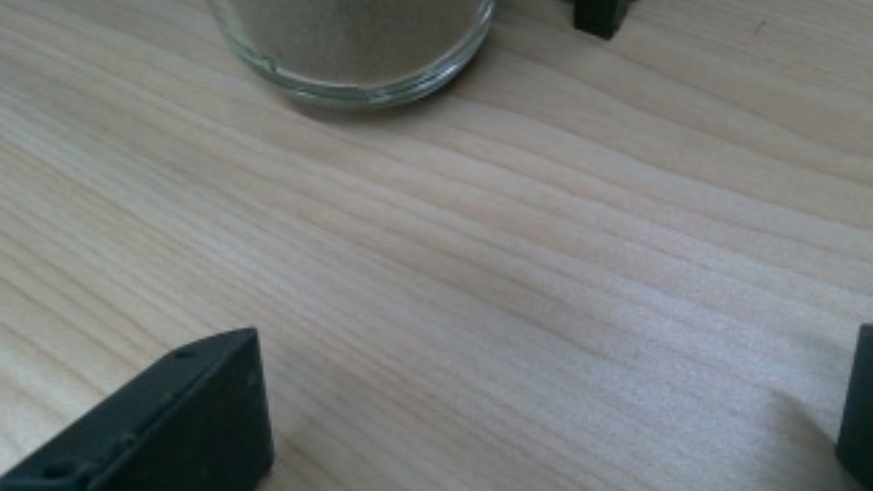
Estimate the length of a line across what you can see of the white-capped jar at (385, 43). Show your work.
Actual span ≈ 4.9 cm
Opposite edges: (231, 43), (478, 43)
Span in pixels = 478 - 231 = 247 px
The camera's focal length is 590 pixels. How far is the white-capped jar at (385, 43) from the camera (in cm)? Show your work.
Distance = focal length × actual span / span in pixels = 590 × 4.9 / 247 = 11.7 cm
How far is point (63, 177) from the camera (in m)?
0.123
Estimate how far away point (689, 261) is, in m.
0.112
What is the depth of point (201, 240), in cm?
11.6
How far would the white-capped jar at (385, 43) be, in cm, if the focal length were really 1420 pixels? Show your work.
Distance = focal length × actual span / span in pixels = 1420 × 4.9 / 247 = 28.2 cm
